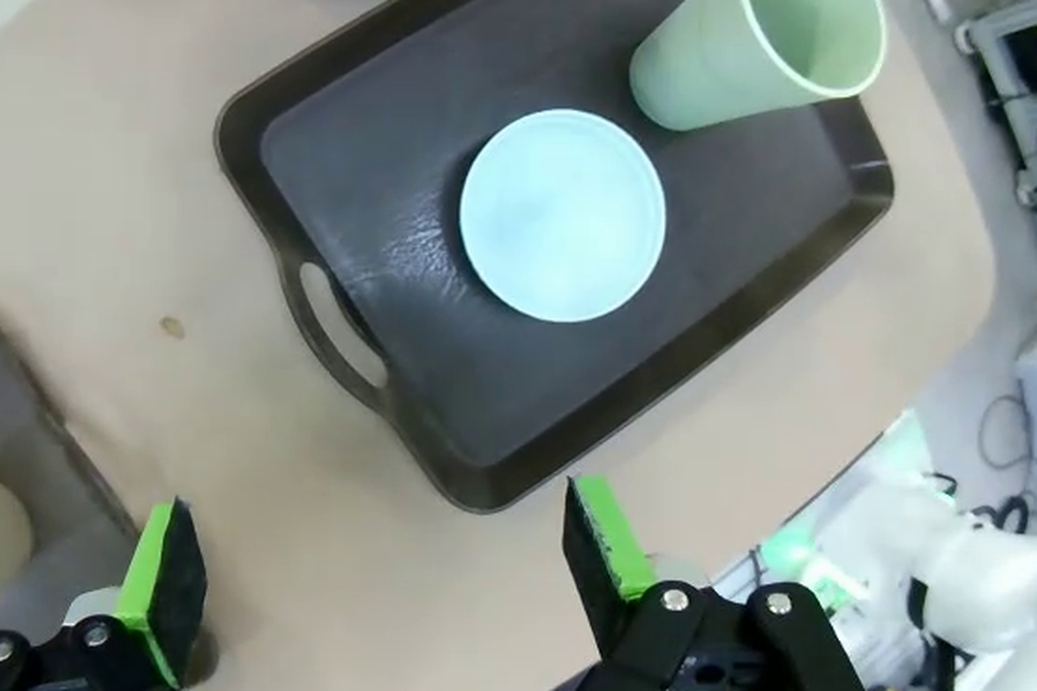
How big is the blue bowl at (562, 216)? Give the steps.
Physical size ≈ 11.3 cm
Edges: (562, 109), (562, 321)
Apparent size = 321 − 109 = 212 px
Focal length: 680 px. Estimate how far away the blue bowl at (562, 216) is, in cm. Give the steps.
Distance from the camera = focal length × physical size / apparent size = 680 × 11.3 / 212 = 36.2 cm
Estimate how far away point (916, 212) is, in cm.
44.8
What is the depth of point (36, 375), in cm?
38.2
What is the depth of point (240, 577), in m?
0.403
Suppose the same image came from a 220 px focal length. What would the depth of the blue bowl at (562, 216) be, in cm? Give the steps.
Distance from the camera = focal length × physical size / apparent size = 220 × 11.3 / 212 = 11.7 cm
